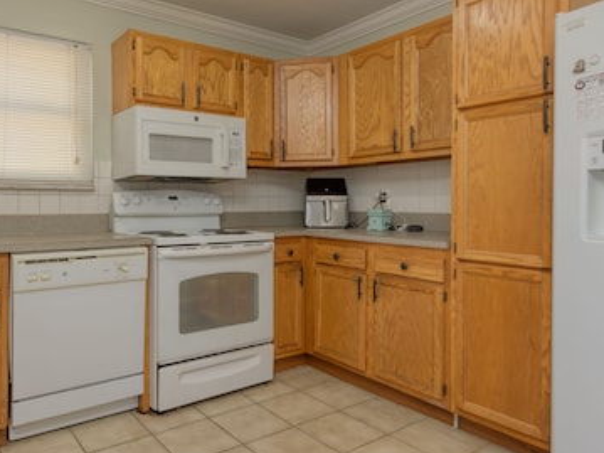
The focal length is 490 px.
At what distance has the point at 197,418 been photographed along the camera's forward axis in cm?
247

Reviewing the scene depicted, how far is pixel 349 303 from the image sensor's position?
303cm

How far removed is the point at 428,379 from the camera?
2608 mm

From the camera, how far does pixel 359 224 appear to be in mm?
3742

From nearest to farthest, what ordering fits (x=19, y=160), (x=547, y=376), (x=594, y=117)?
1. (x=594, y=117)
2. (x=547, y=376)
3. (x=19, y=160)

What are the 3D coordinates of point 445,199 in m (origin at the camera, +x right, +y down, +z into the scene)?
(0.87, -0.17, 3.22)

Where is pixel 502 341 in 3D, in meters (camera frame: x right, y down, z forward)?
(0.85, 0.50, 2.29)

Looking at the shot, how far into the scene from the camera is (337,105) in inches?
137

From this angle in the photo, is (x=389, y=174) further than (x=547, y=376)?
Yes

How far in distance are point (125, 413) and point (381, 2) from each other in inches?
119

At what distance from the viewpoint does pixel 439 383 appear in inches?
101

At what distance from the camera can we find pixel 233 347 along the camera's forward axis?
279 cm

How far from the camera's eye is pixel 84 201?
2.84 metres

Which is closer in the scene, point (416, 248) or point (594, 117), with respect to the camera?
point (594, 117)

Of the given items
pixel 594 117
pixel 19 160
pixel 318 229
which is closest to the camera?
pixel 594 117

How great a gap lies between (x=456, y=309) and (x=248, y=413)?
1176 millimetres

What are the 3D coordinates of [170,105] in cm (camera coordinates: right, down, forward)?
(-81, -74, 289)

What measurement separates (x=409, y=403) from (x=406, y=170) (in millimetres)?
1503

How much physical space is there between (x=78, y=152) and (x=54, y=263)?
956 mm

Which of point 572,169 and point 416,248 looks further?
point 416,248

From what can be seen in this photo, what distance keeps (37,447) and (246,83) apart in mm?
2462

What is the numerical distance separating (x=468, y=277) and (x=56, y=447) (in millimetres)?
2040

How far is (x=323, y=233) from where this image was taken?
3179 millimetres
